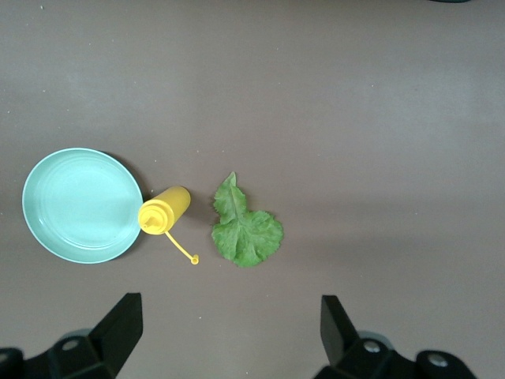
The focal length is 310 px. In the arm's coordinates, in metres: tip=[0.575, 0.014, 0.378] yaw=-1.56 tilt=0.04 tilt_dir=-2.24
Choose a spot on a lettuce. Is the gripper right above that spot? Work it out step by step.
Lettuce: at (245, 229)
Going straight down, the gripper lands at: (238, 195)
Error right in the picture ≈ 0.011 m
Error up in the picture ≈ -0.061 m
Picture right, in the arm's axes = (cos(yaw), sin(yaw)) = (cos(-1.56), sin(-1.56)) = (0.011, -1.000)
Picture up, in the arm's axes = (-sin(yaw), cos(yaw)) = (1.000, 0.011)
Move = error right · picture right + error up · picture up = 0.011 · (0.011, -1.000) + (-0.061) · (1.000, 0.011) = (-0.061, -0.012) m
Goal = tip + move = (0.575, 0.014) + (-0.061, -0.012) = (0.514, 0.002) m
Distance to move = √((-0.061)² + (-0.012)²) = 0.062 m
Lined up (within 0.02 m)? 0.062 ≥ 0.02, so no
